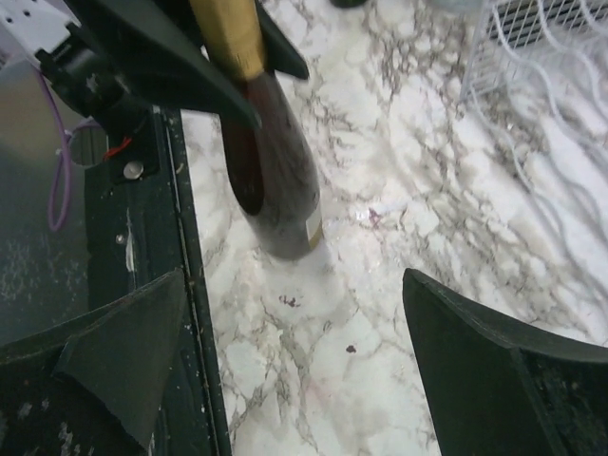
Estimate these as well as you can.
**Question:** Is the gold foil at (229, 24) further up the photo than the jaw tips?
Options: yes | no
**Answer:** yes

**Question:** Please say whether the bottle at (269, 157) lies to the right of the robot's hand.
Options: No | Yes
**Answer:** No

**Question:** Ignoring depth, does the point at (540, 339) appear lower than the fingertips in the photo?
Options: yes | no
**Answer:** yes

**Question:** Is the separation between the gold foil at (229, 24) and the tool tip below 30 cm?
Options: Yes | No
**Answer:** Yes

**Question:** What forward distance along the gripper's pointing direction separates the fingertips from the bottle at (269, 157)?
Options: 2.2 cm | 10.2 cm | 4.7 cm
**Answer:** 10.2 cm

